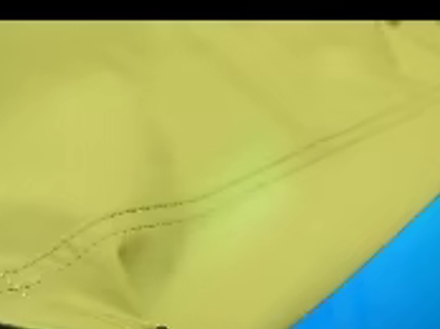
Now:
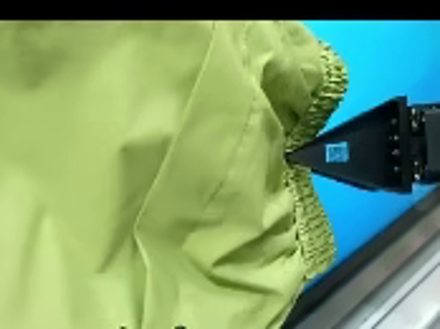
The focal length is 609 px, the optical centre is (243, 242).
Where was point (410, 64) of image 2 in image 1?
out of view
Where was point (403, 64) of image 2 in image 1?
out of view
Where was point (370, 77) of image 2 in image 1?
out of view
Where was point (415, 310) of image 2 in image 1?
out of view
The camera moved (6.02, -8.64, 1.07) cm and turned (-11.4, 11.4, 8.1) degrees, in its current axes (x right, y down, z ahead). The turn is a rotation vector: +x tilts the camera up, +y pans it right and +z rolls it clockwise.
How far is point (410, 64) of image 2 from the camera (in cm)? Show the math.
Match in image 1: out of view, so can't triangulate
Depth by eye ≈ 49.8 cm
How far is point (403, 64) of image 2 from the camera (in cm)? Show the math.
Match in image 1: out of view, so can't triangulate
Depth by eye ≈ 49.2 cm
